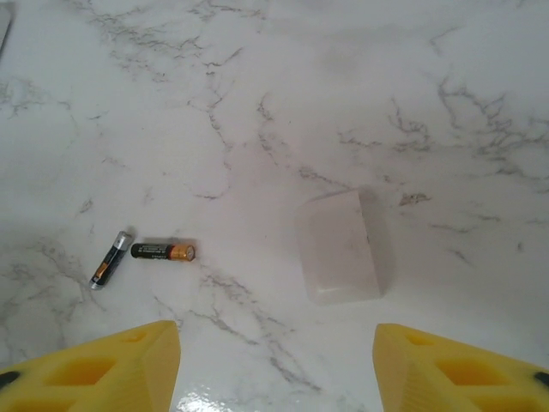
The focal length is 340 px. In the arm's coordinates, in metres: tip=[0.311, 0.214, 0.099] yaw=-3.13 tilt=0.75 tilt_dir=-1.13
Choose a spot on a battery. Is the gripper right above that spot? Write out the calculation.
Battery: at (124, 239)
Spot straight below the gripper: (338, 317)
Error right in the image ≈ -0.137 m
Error up in the image ≈ 0.045 m
Image right, in the arm's axes = (cos(yaw), sin(yaw)) = (cos(-3.13), sin(-3.13)) = (-1.000, -0.012)
Image up, in the arm's axes = (-sin(yaw), cos(yaw)) = (0.012, -1.000)
Move = error right * image right + error up * image up = -0.137 * (-1.000, -0.012) + 0.045 * (0.012, -1.000) = (0.138, -0.043) m
Target = tip + move = (0.311, 0.214) + (0.138, -0.043) = (0.449, 0.171) m
Length of the move = sqrt(0.138^2 + (-0.043)^2) = 0.145 m
Lined up (within 0.02 m)? 0.145 >= 0.02, so no
